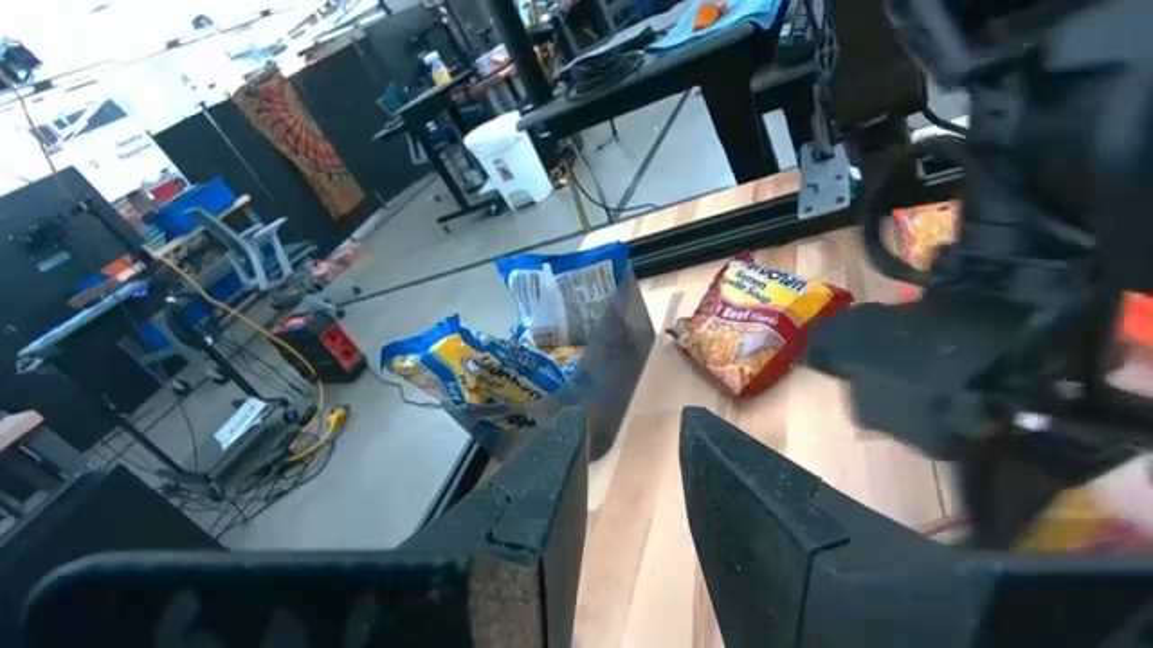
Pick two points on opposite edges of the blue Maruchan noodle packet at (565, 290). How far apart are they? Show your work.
Physical size ~ 8.2 cm
Edge pixels: (561, 254), (572, 344)
Size in the image = sqrt((572 - 561)**2 + (344 - 254)**2) = 91 px
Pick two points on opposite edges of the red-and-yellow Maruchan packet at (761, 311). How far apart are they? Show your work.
Physical size ~ 10.2 cm
Edge pixels: (707, 369), (796, 275)
Size in the image = sqrt((796 - 707)**2 + (369 - 275)**2) = 129 px
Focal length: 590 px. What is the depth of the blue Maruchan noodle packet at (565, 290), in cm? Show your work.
Depth = focal length * physical size / size in the image = 590 * 8.2 / 91 = 53.2 cm
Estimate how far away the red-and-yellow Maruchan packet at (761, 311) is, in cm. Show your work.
Depth = focal length * physical size / size in the image = 590 * 10.2 / 129 = 46.7 cm
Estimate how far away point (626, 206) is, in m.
3.39
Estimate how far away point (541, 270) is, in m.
0.50
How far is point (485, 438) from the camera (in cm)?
49.7
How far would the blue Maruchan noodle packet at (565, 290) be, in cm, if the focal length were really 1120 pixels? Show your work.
Depth = focal length * physical size / size in the image = 1120 * 8.2 / 91 = 100.9 cm
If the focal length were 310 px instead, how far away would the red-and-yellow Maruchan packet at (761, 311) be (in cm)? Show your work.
Depth = focal length * physical size / size in the image = 310 * 10.2 / 129 = 24.5 cm
